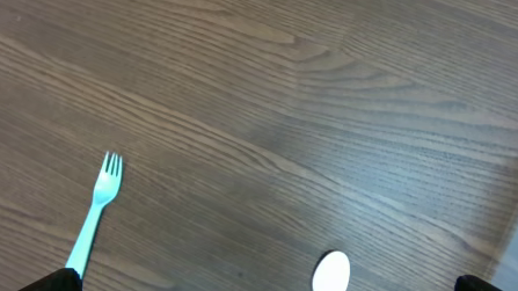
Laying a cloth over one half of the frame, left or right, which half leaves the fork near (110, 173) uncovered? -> Right
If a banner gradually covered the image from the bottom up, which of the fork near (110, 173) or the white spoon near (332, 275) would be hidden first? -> The white spoon
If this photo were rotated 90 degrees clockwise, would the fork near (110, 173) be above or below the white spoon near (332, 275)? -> Above
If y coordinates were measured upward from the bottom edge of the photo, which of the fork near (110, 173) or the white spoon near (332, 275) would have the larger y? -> The fork
